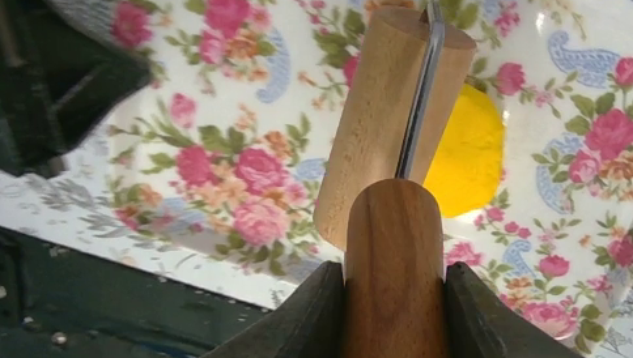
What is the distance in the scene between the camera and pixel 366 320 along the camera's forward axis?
116 mm

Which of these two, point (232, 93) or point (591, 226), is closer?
point (591, 226)

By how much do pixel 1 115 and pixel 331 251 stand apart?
177mm

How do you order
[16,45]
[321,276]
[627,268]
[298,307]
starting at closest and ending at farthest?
[298,307]
[321,276]
[16,45]
[627,268]

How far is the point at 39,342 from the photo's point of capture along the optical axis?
44.3 cm

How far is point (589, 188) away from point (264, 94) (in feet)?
0.580

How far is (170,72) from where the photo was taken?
0.325 m

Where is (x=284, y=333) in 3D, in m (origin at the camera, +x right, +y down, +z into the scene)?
(-0.005, 0.026, 0.095)

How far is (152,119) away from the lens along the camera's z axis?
0.341 meters

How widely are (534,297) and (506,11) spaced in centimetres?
15.8

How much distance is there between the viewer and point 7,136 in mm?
234

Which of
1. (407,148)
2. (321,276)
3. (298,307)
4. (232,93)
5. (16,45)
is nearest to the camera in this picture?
(298,307)

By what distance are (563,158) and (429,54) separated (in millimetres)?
130

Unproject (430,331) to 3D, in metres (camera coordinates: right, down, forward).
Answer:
(0.023, 0.031, 0.112)

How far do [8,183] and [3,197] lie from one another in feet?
0.046

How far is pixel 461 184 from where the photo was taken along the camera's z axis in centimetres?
27.0

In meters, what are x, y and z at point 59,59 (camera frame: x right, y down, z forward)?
(-0.111, -0.052, 0.269)

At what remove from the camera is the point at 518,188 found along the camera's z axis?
284 mm

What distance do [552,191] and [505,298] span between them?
7.1 cm

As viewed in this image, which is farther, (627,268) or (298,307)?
(627,268)

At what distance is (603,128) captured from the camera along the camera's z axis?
0.851ft

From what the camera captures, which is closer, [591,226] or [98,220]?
[591,226]

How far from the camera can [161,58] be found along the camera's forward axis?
324mm
